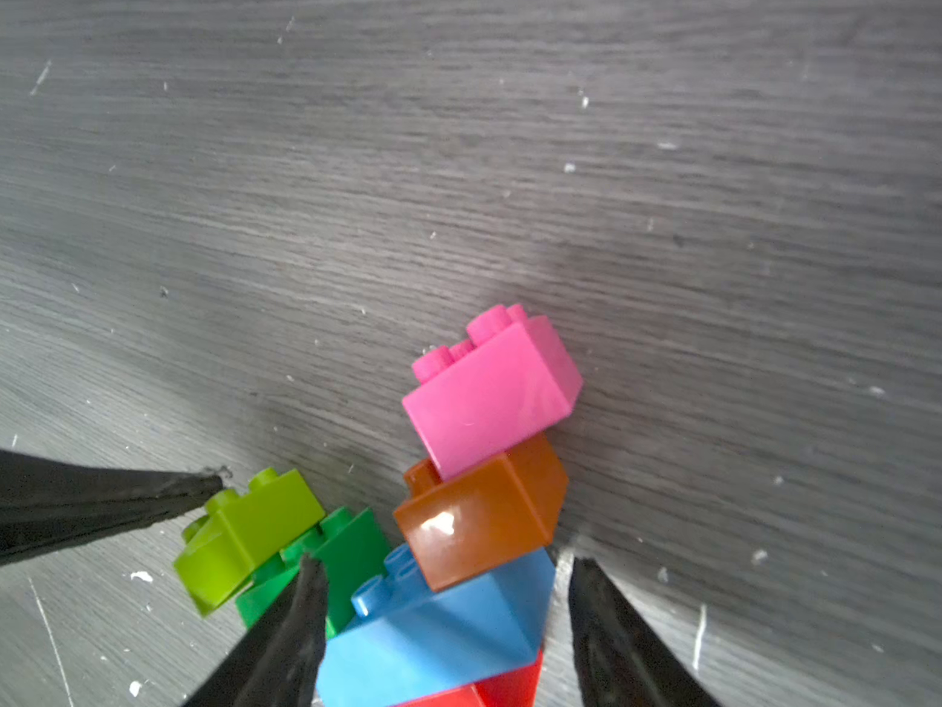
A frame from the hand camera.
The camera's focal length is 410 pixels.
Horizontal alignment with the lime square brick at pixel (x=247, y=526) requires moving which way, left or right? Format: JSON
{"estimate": "left"}
